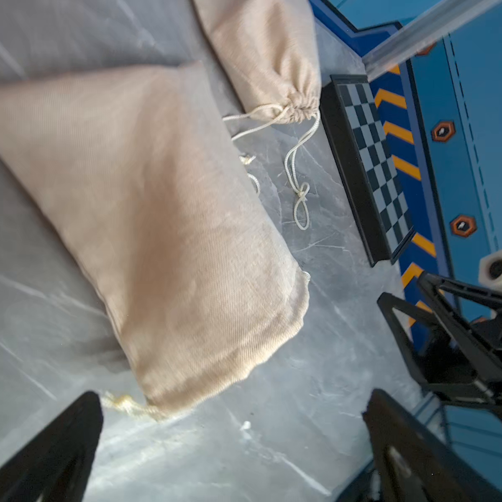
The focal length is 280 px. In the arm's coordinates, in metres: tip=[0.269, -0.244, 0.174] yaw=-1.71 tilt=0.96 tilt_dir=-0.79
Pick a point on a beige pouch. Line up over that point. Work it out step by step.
Beige pouch: pixel (114, 145)
Going straight down, the gripper lands at: (97, 359)
Gap right in the image ≈ -0.016 m (measured parallel to the ground, though from here the point appears right of the landing spot)
Gap up in the image ≈ 0.142 m
Image right, in the arm's axes = (cos(yaw), sin(yaw)) = (cos(-1.71), sin(-1.71)) = (-0.139, -0.990)
Image up, in the arm's axes = (-sin(yaw), cos(yaw)) = (0.990, -0.139)
Move = gap right × image right + gap up × image up = -0.016 × (-0.139, -0.990) + 0.142 × (0.990, -0.139) = (0.143, -0.004) m
Goal = tip + move = (0.269, -0.244) + (0.143, -0.004) = (0.412, -0.248) m
Distance to move = √(0.143² + (-0.004)²) = 0.143 m
Lined up before the move (within 0.02 m)? 0.143 ≥ 0.02, so no
